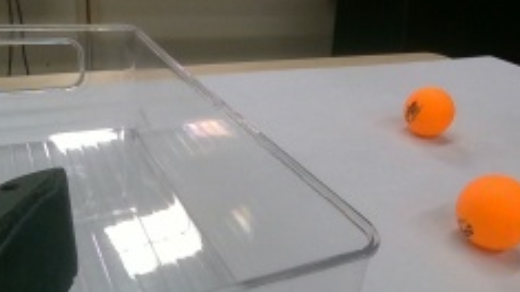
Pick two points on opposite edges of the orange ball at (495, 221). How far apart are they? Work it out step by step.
True span ≈ 3.8 cm
Endpoints: (495, 175), (495, 248)
Apparent span = 248 - 175 = 73 px
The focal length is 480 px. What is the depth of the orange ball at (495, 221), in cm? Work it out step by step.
Distance = focal length × true span / apparent span = 480 × 3.8 / 73 = 25.0 cm
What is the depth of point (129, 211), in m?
0.261
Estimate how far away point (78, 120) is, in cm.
33.5
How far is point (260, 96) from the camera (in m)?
0.449
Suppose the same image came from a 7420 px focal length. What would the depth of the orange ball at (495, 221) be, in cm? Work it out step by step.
Distance = focal length × true span / apparent span = 7420 × 3.8 / 73 = 386.2 cm
